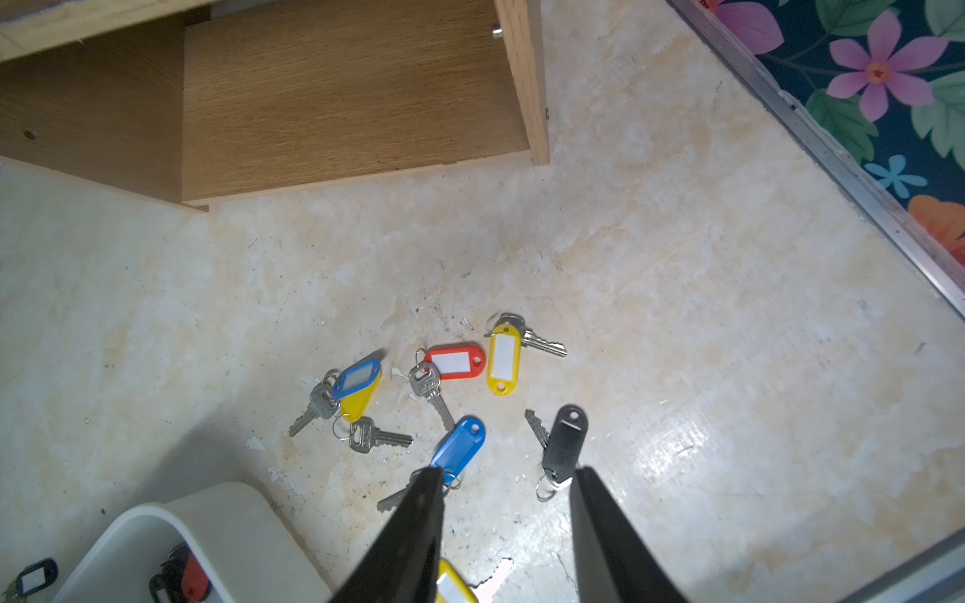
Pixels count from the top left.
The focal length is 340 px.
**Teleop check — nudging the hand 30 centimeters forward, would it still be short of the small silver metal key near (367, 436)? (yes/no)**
no

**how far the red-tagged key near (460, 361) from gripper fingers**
about 16.1 centimeters

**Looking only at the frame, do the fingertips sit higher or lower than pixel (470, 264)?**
lower

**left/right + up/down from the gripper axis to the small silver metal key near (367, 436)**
10.1 centimeters left; 12.5 centimeters down

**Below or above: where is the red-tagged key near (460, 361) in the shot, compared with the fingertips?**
above

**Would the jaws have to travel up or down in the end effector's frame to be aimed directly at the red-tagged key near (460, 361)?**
down

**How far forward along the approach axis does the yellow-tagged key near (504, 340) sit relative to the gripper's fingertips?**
about 14.6 centimeters

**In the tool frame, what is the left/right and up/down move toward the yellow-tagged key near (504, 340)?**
0.7 centimeters right; 5.0 centimeters down

